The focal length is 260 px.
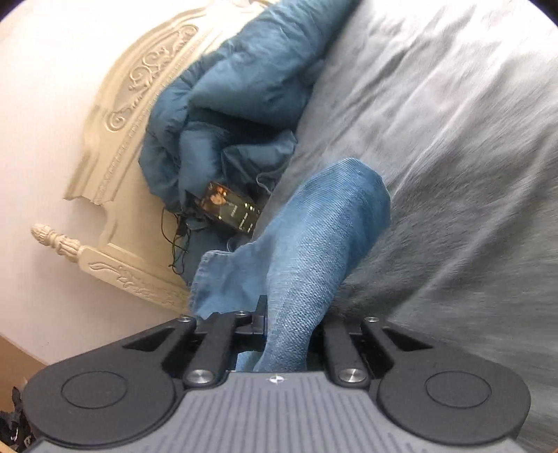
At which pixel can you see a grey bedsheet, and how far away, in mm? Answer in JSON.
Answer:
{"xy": [453, 156], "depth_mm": 157}

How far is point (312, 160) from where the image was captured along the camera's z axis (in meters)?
0.43

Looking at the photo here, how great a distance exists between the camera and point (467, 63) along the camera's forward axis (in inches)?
6.14

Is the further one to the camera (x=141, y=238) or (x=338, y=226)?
(x=141, y=238)

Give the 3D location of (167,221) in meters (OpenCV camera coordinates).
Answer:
(-0.428, -0.076, 0.937)

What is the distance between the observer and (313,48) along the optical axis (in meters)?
0.58

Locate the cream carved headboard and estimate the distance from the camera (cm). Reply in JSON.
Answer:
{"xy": [115, 146], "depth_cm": 87.1}

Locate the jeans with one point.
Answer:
(314,251)

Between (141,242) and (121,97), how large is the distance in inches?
26.57

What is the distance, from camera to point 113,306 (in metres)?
0.90

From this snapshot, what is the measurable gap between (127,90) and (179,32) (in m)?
0.44

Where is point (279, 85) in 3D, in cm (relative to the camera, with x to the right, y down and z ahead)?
(0.2, -38.4, 55.8)

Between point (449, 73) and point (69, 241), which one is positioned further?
point (69, 241)

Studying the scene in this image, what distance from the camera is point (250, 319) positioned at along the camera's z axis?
0.10 m

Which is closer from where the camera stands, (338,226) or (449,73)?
(338,226)

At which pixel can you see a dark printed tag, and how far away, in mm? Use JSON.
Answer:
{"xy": [230, 209], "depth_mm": 582}

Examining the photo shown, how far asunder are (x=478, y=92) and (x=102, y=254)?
3.572ft

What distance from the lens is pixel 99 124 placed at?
83.1cm

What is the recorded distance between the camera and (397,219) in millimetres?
193

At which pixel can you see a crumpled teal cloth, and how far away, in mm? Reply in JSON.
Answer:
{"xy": [226, 104], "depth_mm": 580}

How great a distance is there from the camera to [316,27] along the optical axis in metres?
0.57

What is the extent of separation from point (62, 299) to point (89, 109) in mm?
849
